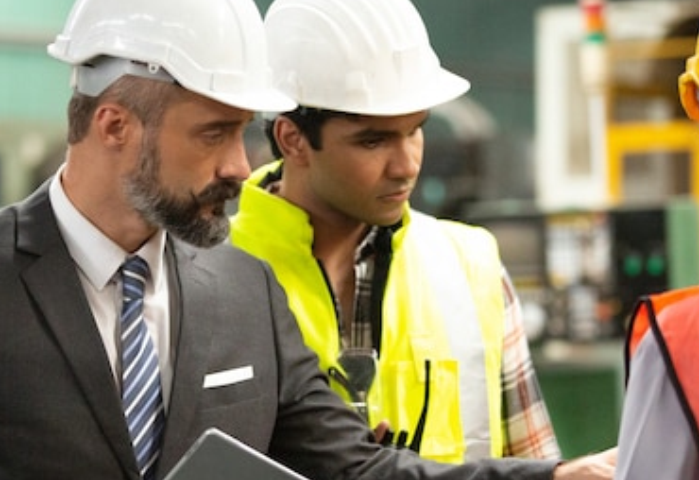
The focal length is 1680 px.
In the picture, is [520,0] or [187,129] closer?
[187,129]

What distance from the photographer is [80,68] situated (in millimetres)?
2210

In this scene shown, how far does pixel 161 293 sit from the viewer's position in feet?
7.18

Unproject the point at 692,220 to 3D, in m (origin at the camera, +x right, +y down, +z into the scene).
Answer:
(1.14, -0.06, 5.63)

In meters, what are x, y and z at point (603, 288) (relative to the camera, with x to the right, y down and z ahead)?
(0.86, 0.16, 5.71)

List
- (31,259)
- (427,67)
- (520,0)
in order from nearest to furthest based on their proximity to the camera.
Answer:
(31,259)
(427,67)
(520,0)

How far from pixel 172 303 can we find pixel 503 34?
47.3 feet

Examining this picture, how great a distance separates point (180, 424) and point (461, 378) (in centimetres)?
49

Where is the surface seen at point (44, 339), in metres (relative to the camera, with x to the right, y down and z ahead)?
(-0.37, 0.12, 2.04)

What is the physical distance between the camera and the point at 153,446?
2.09m

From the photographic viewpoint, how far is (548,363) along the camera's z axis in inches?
210

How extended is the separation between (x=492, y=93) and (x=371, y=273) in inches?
545

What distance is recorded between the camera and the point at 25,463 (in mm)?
1998

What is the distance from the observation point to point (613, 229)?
571cm

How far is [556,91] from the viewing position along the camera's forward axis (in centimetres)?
926

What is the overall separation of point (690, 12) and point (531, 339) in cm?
319

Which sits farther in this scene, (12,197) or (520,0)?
(520,0)

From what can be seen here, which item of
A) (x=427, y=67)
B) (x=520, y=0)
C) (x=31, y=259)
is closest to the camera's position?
(x=31, y=259)

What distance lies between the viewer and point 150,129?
2145mm

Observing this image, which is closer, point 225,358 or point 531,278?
point 225,358

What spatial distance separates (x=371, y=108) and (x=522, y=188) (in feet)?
29.7

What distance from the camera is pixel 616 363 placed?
535 cm

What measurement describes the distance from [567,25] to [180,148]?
727 cm
